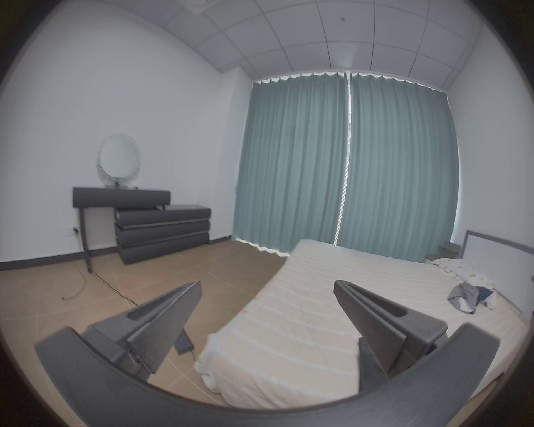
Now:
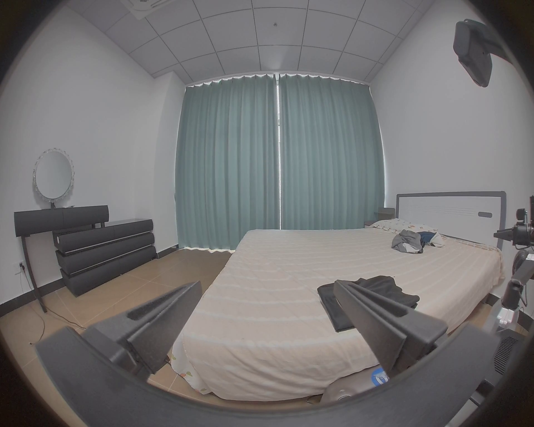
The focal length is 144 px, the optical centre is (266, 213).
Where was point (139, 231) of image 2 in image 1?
[197, 218]
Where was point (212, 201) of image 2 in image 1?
[271, 201]
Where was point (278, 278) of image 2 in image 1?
[322, 314]
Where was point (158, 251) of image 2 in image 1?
[211, 238]
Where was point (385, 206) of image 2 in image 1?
[452, 241]
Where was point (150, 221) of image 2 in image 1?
[209, 210]
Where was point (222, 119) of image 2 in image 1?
[289, 118]
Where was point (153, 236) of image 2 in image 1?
[209, 224]
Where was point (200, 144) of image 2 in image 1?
[265, 142]
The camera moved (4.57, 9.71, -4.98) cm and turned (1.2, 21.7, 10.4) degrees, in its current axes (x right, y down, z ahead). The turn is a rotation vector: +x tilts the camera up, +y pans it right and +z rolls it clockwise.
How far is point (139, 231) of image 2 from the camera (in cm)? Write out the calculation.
Same point in image 1: (197, 218)
Lens distortion: too large to triangulate
Depth by eye ≈ 141.6 cm
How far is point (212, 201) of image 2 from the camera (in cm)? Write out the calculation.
Same point in image 1: (271, 201)
Lens distortion: small
Without the rotation = (271, 201) rotated by (-1.2, -21.7, -10.4) degrees = (213, 208)
Parallax in y = 208 − 201 = 7 px, too small to triangulate
Depth by eye ≈ 207.9 cm
